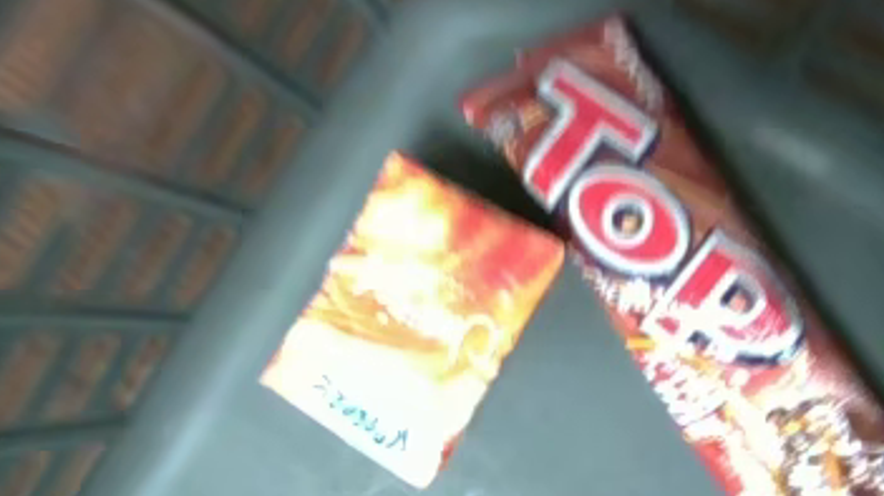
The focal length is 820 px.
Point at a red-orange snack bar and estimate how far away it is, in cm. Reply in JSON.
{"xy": [797, 439], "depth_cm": 20.4}
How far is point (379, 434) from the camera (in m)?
0.216
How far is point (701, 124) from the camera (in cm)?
22.2
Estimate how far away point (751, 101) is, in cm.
21.7
